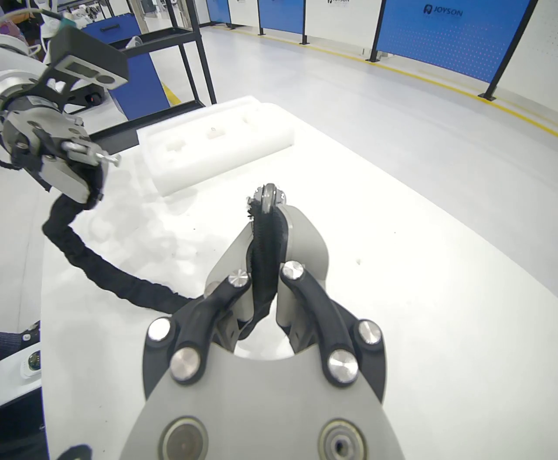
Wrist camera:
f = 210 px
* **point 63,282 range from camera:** 299 millimeters
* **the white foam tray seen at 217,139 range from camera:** 442 millimeters
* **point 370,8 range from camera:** 2156 millimeters
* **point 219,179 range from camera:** 410 millimeters
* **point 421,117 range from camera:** 1601 millimeters
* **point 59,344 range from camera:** 245 millimeters
